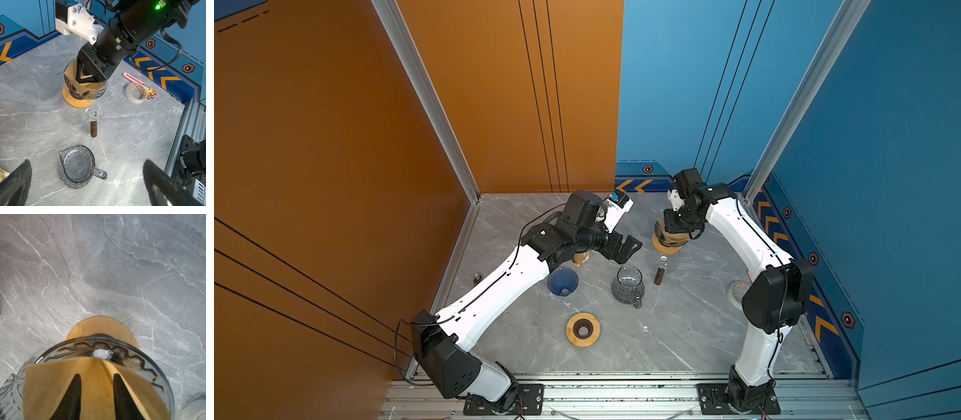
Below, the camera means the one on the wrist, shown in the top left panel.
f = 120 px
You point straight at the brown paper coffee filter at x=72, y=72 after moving 32mm left and 25mm up.
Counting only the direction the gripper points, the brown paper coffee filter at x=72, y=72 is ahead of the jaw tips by 197mm.
